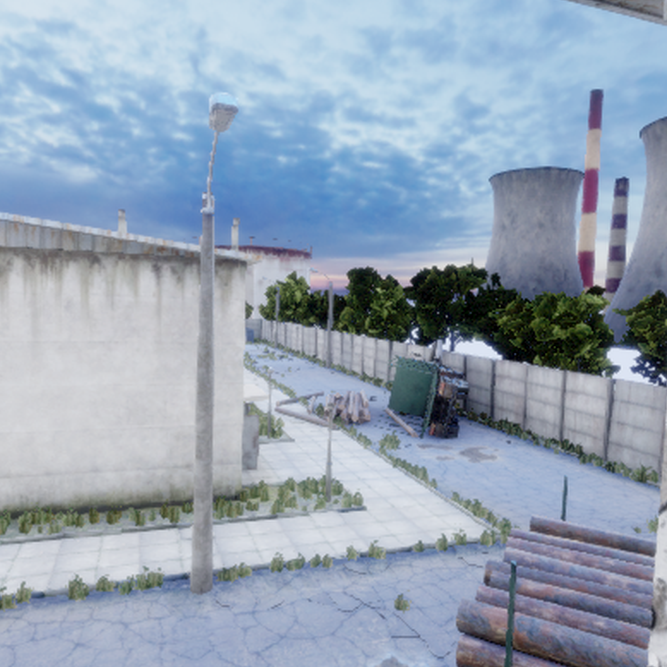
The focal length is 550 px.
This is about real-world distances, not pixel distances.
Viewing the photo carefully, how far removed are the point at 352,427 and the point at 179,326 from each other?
13.2m

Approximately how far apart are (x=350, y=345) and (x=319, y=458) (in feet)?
104

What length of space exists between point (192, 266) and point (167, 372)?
11.3 ft

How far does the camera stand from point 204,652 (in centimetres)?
1025

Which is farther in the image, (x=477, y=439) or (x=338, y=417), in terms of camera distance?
(x=338, y=417)

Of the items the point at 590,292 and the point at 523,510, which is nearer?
the point at 523,510

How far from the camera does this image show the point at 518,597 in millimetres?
5930

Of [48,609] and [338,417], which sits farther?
[338,417]

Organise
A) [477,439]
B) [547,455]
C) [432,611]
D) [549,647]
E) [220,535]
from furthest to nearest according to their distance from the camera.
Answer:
[477,439], [547,455], [220,535], [432,611], [549,647]

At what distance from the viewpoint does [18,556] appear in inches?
541

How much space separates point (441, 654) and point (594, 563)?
5035 millimetres

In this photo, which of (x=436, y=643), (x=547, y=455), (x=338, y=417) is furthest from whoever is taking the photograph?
(x=338, y=417)

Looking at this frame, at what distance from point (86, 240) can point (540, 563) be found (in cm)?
1479

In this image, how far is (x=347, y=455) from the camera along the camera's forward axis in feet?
79.7

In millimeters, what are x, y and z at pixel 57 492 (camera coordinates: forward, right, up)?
(16352, -8370, -4849)

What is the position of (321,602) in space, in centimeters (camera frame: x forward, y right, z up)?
(1213, -28, -603)

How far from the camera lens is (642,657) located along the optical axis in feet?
16.3

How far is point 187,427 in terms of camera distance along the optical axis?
17.5m

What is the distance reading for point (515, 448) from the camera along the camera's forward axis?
87.3 feet

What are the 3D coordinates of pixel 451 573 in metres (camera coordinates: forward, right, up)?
(13.76, 2.96, -6.07)

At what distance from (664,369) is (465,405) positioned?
1225 centimetres

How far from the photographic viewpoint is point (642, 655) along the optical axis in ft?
16.3

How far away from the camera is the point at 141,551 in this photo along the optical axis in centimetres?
1429
